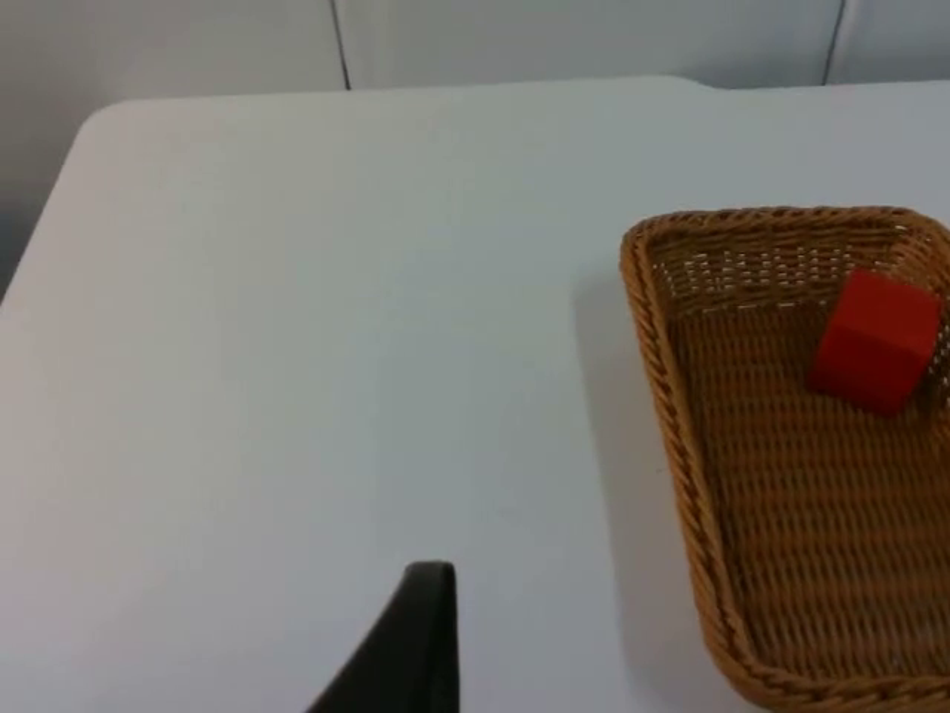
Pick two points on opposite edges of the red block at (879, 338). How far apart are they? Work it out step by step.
Actual size ≈ 6.8 cm
Edges: (855, 405), (900, 284)
Apparent size = √((900 − 855)² + (405 − 284)²) = 129 px
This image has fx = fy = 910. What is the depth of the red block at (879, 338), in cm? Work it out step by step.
Depth = focal length × actual size ÷ apparent size = 910 × 6.8 ÷ 129 = 48.0 cm
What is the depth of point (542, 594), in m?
0.438
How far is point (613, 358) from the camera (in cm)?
54.3
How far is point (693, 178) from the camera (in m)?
0.666
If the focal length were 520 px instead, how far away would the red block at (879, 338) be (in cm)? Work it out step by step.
Depth = focal length × actual size ÷ apparent size = 520 × 6.8 ÷ 129 = 27.4 cm
